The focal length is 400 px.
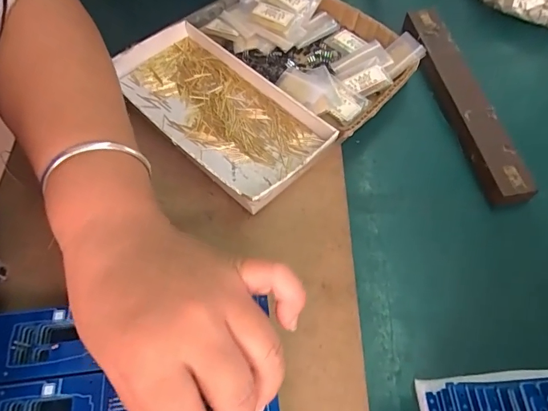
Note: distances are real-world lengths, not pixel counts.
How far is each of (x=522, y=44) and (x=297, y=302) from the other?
383mm

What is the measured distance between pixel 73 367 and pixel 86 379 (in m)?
0.011

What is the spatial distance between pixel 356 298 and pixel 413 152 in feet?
0.438

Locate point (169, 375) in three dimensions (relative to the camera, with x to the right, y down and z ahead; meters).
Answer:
(-0.042, 0.069, 0.165)

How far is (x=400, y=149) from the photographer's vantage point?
0.327 metres

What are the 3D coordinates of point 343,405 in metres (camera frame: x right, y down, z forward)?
(0.041, 0.117, 0.239)

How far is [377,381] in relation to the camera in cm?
24.8

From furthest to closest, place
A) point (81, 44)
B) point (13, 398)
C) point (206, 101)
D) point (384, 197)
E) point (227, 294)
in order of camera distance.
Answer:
point (206, 101)
point (384, 197)
point (81, 44)
point (13, 398)
point (227, 294)

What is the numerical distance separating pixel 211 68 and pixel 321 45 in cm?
10.2

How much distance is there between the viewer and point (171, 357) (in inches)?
6.54

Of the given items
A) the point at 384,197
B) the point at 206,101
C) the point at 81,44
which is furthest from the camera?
the point at 206,101

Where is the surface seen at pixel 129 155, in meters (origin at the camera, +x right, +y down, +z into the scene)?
(-0.083, -0.028, 0.232)

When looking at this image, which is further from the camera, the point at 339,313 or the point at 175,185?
the point at 175,185

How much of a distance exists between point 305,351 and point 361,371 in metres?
0.036

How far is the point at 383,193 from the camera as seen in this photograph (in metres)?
0.308

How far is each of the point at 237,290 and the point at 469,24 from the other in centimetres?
41.3

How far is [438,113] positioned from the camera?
1.142ft

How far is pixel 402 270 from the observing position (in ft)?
0.923

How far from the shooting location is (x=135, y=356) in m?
0.166

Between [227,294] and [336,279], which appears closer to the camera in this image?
[227,294]

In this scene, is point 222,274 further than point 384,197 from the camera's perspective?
No

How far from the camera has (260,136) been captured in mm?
327

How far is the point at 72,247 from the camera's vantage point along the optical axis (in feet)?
0.659
